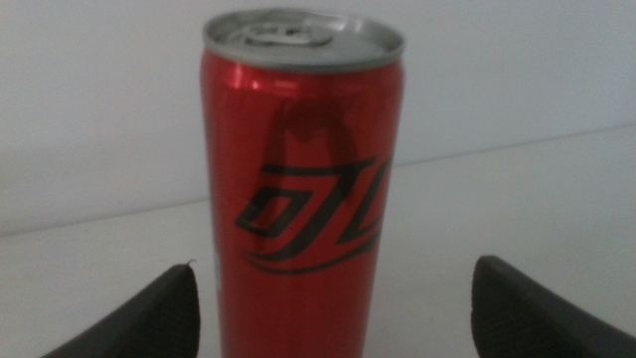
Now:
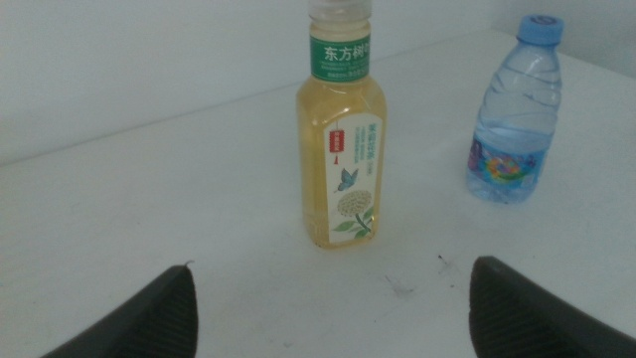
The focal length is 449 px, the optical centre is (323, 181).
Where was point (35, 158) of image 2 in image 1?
[84, 214]
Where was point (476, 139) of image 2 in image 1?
out of view
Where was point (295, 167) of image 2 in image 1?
hidden
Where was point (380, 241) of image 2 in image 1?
out of view
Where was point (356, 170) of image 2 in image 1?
out of view
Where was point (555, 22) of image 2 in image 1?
out of view
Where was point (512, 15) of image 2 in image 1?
out of view
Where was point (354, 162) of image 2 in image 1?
out of view
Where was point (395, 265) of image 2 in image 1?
out of view
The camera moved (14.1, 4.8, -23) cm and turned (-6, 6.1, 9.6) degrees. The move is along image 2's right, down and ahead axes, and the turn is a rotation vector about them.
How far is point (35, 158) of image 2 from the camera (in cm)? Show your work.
In image 1: (84, 214)
Lens distortion: small
Without the rotation = (84, 214) rotated by (6, -6.1, -9.6) degrees = (27, 214)
Shift in y = 214 - 158 = 56 px
Pixels from centre = 214 - 181 = 33 px
Depth = (focal length * move down - pixels from centre * move ahead) / shift = (449 * 4.8 - 33 * (-23)) / 56 = (2155.2 - (-759)) / 56 = 2914.2 / 56 = 52.0 cm
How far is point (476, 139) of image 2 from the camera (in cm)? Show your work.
In image 1: out of view, so can't triangulate
Depth ~ 40.8 cm
